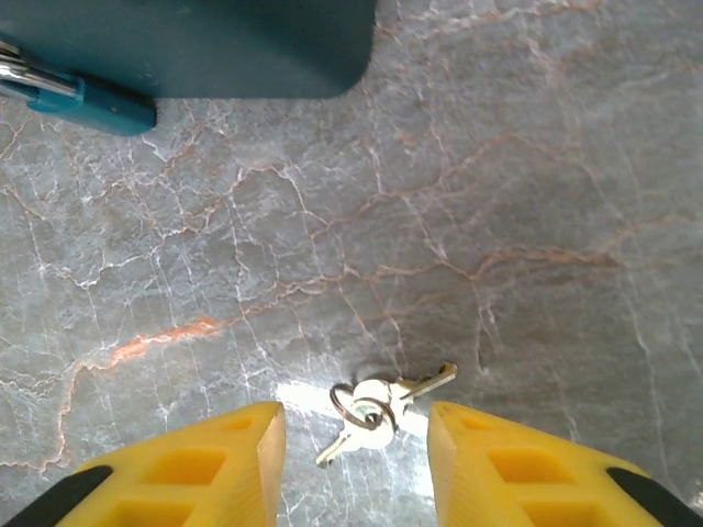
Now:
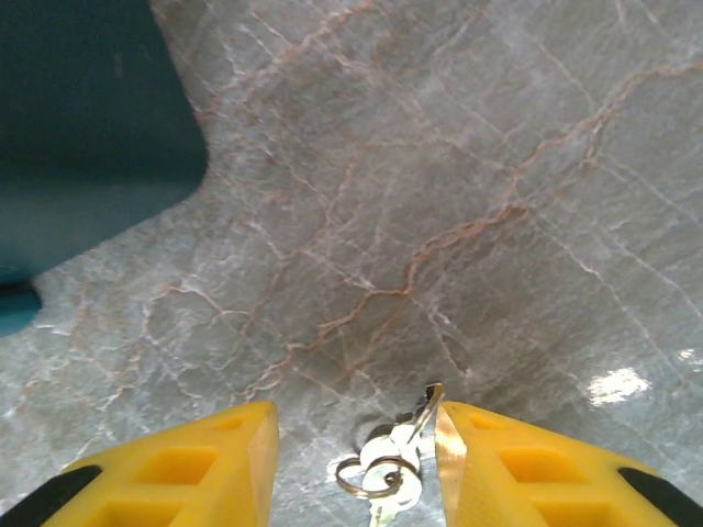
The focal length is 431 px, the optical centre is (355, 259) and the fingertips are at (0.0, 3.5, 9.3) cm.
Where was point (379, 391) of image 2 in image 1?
[401, 345]
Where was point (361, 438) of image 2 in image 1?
[364, 374]
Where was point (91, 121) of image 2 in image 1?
out of view
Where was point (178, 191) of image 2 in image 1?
[325, 89]
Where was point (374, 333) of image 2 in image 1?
[424, 296]
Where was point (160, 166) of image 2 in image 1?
[329, 61]
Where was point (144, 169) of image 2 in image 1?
[316, 57]
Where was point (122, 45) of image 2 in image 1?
out of view
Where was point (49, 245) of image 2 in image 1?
[187, 77]
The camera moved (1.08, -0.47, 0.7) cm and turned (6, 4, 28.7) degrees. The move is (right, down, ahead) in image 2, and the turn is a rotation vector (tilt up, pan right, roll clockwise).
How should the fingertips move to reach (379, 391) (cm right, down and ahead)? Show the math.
Match in image 1: (401, 345)
Lens distortion: small
Corrected for the turn = (401, 345) rotated by (-6, -4, -28.7) degrees = (420, 364)
Disparity in x = 420 - 379 = 41 px
Pixels from centre = 420 - 355 = 65 px
Depth = (focal length * move right - pixels from centre * move ahead) / disparity = (431 * 1.08 - 65 * 0.7) / 41 = (465.48 - 45.5) / 41 = 419.98 / 41 = 10.2 cm
Right of the camera = (x - centre x) * depth / focal length = (379 - 355) * 10.2 / 431 = 0.6 cm
Down from the camera = (y - centre y) * depth / focal length = (391 - 259) * 10.2 / 431 = 3.1 cm
Offset = (right, down, depth) - fingertips = (0.6, 3.1, 10.2) - (0.0, 3.5, 9.3) = (0.6, -0.4, 0.9) cm
Is that point where the fingertips would close? maybe
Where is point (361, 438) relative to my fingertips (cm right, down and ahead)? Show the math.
Match in image 1: (364, 374)
Lens distortion: small
Corrected for the turn = (364, 374) rotated by (-6, -4, -28.7) degrees = (402, 410)
Disparity in x = 402 - 361 = 41 px
Pixels from centre = 402 - 355 = 47 px
Depth = (focal length * move right - pixels from centre * move ahead) / disparity = (431 * 1.08 - 47 * 0.7) / 41 = (465.48 - 32.9) / 41 = 432.58 / 41 = 10.6 cm
Right of the camera = (x - centre x) * depth / focal length = (361 - 355) * 10.6 / 431 = 0.1 cm
Down from the camera = (y - centre y) * depth / focal length = (438 - 259) * 10.6 / 431 = 4.4 cm
Offset = (right, down, depth) - fingertips = (0.1, 4.4, 10.6) - (0.0, 3.5, 9.3) = (0.1, 0.9, 1.3) cm
Is that point where the fingertips would close? maybe
